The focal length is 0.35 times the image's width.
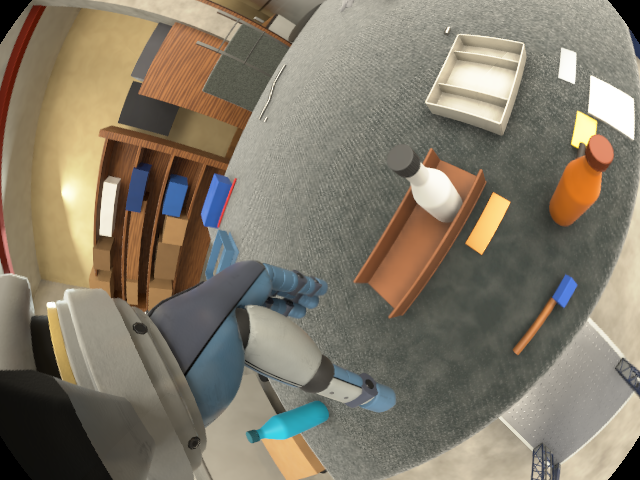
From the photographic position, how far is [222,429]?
131.2cm

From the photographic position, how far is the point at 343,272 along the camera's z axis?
56.9 centimetres

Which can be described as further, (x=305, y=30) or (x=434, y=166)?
(x=305, y=30)

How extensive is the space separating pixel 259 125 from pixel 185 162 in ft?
8.447

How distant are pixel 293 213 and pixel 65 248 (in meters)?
5.724

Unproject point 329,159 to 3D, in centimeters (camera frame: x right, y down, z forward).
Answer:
(3.0, -25.0, 67.2)

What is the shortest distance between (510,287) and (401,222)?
0.834 feet

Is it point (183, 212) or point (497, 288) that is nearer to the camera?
point (497, 288)

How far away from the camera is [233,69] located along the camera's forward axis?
150.6 cm

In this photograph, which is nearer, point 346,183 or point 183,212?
point 346,183

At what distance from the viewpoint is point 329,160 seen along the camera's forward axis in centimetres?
67.1

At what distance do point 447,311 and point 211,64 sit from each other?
281.0 centimetres

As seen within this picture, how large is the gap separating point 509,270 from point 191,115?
4590 millimetres

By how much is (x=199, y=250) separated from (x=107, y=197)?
2052 mm

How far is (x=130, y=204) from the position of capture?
7.691 feet

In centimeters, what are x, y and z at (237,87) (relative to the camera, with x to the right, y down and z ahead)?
(-74.7, -138.1, 162.9)

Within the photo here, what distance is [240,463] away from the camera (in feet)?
3.576

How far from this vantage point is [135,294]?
298.3 cm

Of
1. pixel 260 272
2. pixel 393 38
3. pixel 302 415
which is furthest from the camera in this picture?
pixel 393 38

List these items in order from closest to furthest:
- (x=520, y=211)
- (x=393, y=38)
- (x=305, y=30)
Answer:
1. (x=520, y=211)
2. (x=393, y=38)
3. (x=305, y=30)

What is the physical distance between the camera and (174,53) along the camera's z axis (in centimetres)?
141.6

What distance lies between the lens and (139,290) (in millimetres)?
3470

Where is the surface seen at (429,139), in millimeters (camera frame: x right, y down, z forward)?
(249, -228, 437)
